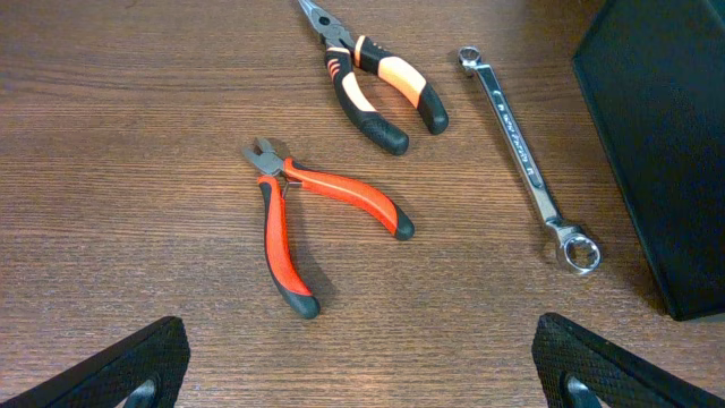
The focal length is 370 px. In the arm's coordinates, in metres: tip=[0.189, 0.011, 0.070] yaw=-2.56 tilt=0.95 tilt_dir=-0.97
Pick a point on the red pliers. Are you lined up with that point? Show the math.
Red pliers: at (333, 186)
Where the gripper would land if lowered vertically: (364, 364)
Offset right in the picture ≈ -0.017 m
Offset up in the picture ≈ 0.089 m
Picture right, in the arm's axes = (cos(yaw), sin(yaw)) = (cos(-2.56), sin(-2.56)) = (-0.836, -0.549)
Picture up, in the arm's axes = (-sin(yaw), cos(yaw)) = (0.549, -0.836)
Move = offset right × picture right + offset up × picture up = -0.017 × (-0.836, -0.549) + 0.089 × (0.549, -0.836) = (0.063, -0.065) m
Goal = tip + move = (0.189, 0.011) + (0.063, -0.065) = (0.252, -0.054) m
Distance to move = √(0.063² + (-0.065)²) = 0.091 m
Lined up (within 0.02 m)? 0.091 ≥ 0.02, so no
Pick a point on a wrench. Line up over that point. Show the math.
Wrench: at (574, 244)
Where the gripper would land if lowered vertically: (364, 364)
Offset right in the picture ≈ 0.110 m
Offset up in the picture ≈ 0.058 m
Picture right, in the arm's axes = (cos(yaw), sin(yaw)) = (cos(-2.56), sin(-2.56)) = (-0.836, -0.549)
Picture up, in the arm's axes = (-sin(yaw), cos(yaw)) = (0.549, -0.836)
Move = offset right × picture right + offset up × picture up = 0.110 × (-0.836, -0.549) + 0.058 × (0.549, -0.836) = (-0.060, -0.109) m
Goal = tip + move = (0.189, 0.011) + (-0.060, -0.109) = (0.129, -0.098) m
Distance to move = √((-0.060)² + (-0.109)²) = 0.124 m
Lined up before moving (within 0.02 m)? 0.124 ≥ 0.02, so no
